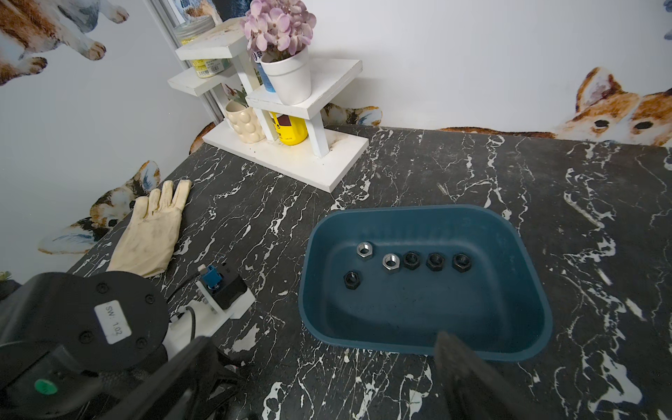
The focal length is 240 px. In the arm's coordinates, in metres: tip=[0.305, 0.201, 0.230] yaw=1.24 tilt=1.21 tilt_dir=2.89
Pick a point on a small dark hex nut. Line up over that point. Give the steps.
Small dark hex nut: pixel (435, 258)
Where the gripper would land: (370, 405)
Gap right in the image ≈ 0.106 m
Gap up in the image ≈ 0.149 m
Image right, in the arm's axes = (cos(yaw), sin(yaw)) = (cos(1.24), sin(1.24)) = (0.325, 0.946)
Image up, in the arm's axes = (-sin(yaw), cos(yaw)) = (-0.946, 0.325)
Move = gap right × image right + gap up × image up = 0.106 × (0.325, 0.946) + 0.149 × (-0.946, 0.325) = (-0.107, 0.149) m
Goal = tip + move = (0.305, 0.201) + (-0.107, 0.149) = (0.198, 0.350) m
Distance to move = √((-0.107)² + 0.149²) = 0.183 m
Lined up to begin with (within 0.02 m)? 0.183 ≥ 0.02, so no
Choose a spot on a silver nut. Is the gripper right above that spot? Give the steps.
Silver nut: pixel (390, 260)
Where the gripper would land: (370, 405)
Gap right in the image ≈ 0.048 m
Gap up in the image ≈ 0.156 m
Image right, in the arm's axes = (cos(yaw), sin(yaw)) = (cos(1.24), sin(1.24)) = (0.325, 0.946)
Image up, in the arm's axes = (-sin(yaw), cos(yaw)) = (-0.946, 0.325)
Move = gap right × image right + gap up × image up = 0.048 × (0.325, 0.946) + 0.156 × (-0.946, 0.325) = (-0.132, 0.096) m
Goal = tip + move = (0.305, 0.201) + (-0.132, 0.096) = (0.173, 0.297) m
Distance to move = √((-0.132)² + 0.096²) = 0.163 m
Lined up (within 0.02 m)? 0.163 ≥ 0.02, so no
